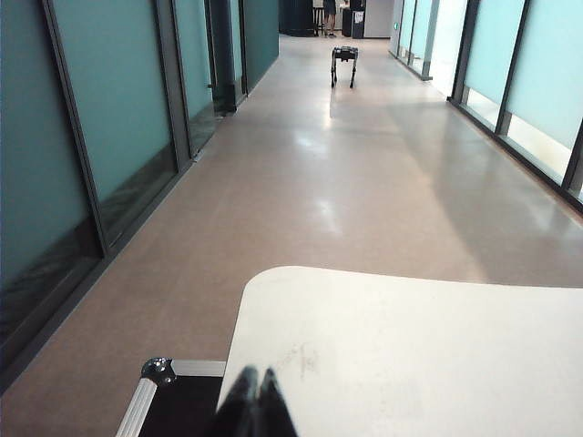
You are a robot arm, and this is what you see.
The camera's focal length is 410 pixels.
1. Give me the range from the camera to point [39, 15].
122 centimetres.
2. distance from point [234, 51] to point [326, 42]?
454 centimetres.
3. How far apart are point [497, 79] and point [57, 407] in real space, point to point?
349 centimetres.
4. Give me the depth of point [497, 79].
328 centimetres.
5. Give an estimate of the distance between point [512, 168] and point [155, 299].
238 centimetres.
6. What depth does the camera see point [512, 168] at?
275 centimetres.
7. What's the range from the camera to point [326, 42]?
790 centimetres.
